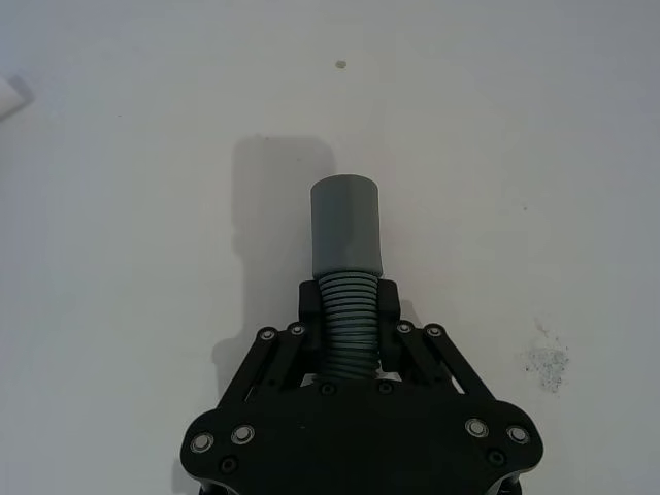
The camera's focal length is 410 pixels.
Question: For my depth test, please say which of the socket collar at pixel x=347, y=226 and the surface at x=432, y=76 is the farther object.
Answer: The surface at x=432, y=76.

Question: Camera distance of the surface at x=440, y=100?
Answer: 20.8 centimetres.

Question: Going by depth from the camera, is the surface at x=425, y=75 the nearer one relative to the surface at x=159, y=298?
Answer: No.

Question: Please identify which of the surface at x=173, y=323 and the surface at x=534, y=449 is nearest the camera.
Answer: The surface at x=534, y=449.

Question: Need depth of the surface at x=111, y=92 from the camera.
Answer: 20.8 centimetres.

